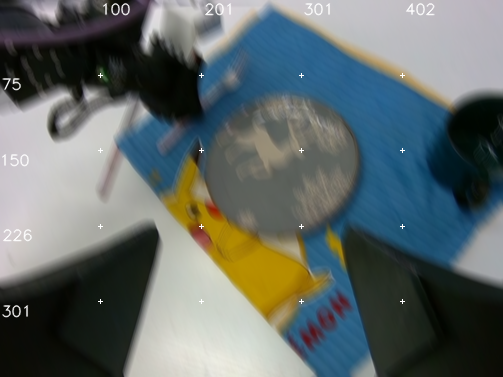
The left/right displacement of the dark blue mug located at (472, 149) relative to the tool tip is 27.8cm right.
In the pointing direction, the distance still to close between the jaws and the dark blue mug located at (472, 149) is 20.7cm.
